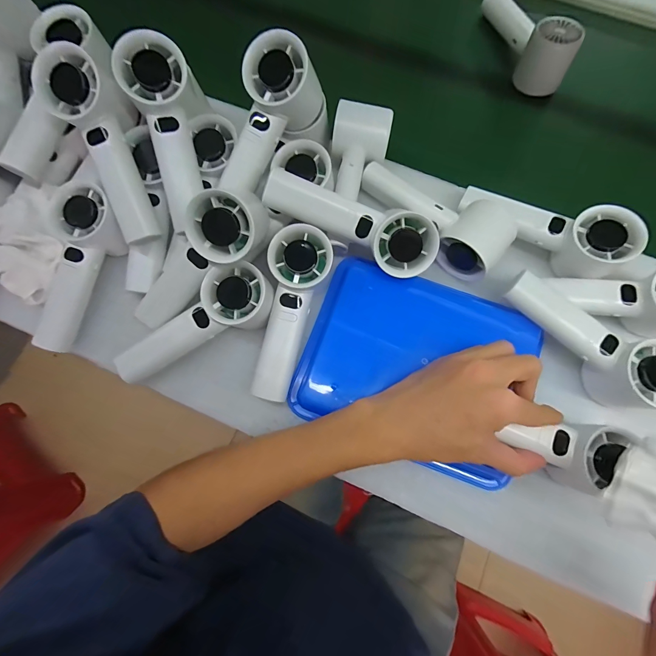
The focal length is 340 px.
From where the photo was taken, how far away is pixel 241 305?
0.301m

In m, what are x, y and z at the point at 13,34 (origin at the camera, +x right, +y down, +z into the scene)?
(-0.308, -0.288, 0.336)

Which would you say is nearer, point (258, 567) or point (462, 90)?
point (258, 567)

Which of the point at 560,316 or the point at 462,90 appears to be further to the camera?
the point at 462,90

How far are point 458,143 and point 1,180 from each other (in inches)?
23.38

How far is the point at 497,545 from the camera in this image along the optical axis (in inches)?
12.85

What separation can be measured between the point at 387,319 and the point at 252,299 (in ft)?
0.415

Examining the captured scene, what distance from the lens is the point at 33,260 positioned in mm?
330

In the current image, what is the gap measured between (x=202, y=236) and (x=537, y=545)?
0.401 m

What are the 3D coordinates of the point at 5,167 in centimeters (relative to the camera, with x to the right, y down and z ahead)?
(-30.6, -15.3, 32.7)

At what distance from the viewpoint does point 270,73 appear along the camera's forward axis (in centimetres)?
28.9

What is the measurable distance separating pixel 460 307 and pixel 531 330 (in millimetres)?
65

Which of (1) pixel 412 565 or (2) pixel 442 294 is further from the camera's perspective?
(1) pixel 412 565

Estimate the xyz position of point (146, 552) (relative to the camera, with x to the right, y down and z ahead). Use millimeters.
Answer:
(-134, 166, 256)

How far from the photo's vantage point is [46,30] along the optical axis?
33.3 centimetres

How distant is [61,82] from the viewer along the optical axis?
0.291 m

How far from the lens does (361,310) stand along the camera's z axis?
0.327 metres

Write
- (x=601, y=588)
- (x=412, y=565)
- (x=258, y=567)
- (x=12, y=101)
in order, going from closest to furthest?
(x=601, y=588) < (x=12, y=101) < (x=258, y=567) < (x=412, y=565)

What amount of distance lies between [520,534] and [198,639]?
0.326m

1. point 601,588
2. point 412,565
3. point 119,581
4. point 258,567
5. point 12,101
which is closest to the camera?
point 119,581

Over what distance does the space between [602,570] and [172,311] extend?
430 mm

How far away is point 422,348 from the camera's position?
0.325 m

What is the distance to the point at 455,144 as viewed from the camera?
0.551 meters
